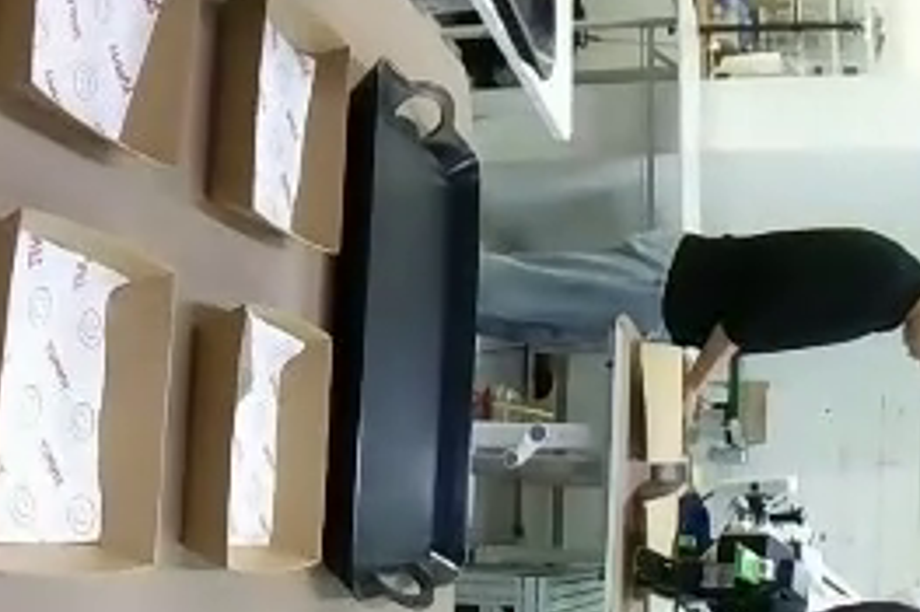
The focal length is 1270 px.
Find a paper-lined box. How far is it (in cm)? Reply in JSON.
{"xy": [57, 417], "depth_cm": 55.6}
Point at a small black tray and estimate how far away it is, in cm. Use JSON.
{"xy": [400, 417], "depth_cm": 99.9}
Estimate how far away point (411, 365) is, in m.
1.02
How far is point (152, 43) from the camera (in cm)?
61.5
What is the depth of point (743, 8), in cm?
460.4
